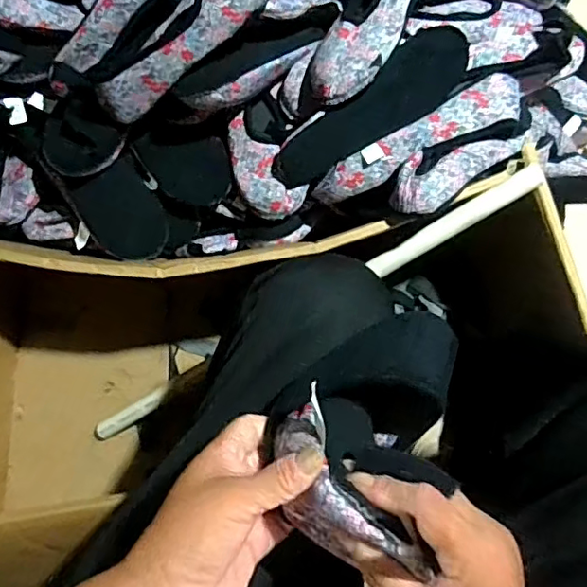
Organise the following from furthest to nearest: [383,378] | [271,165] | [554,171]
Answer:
[554,171]
[271,165]
[383,378]

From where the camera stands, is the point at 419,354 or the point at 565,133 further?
the point at 565,133

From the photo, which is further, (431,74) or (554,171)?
(554,171)

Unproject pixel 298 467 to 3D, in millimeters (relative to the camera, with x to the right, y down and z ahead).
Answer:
(3, 96, 336)

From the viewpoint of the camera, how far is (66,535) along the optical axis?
1.915 feet

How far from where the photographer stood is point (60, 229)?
28.94 inches

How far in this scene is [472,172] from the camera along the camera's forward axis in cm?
59.3

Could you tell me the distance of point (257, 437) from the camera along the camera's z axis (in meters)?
0.393

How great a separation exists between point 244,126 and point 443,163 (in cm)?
24.3

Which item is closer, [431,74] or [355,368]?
[355,368]

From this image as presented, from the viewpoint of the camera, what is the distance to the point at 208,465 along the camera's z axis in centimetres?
35.2

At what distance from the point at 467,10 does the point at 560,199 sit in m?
0.308

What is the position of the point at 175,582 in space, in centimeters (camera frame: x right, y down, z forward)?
(-6.0, 14.4, 30.8)

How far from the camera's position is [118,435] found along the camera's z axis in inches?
32.52

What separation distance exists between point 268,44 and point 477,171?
0.294m

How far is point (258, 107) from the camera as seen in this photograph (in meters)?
0.682

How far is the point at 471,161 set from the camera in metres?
0.597

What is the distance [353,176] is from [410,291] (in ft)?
0.798

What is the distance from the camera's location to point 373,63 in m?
0.593

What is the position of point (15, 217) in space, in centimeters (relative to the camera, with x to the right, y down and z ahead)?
(-36.5, -10.3, 73.6)

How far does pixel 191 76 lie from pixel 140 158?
13.7cm

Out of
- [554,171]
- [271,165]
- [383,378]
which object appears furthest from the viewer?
[554,171]

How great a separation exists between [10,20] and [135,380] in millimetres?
503
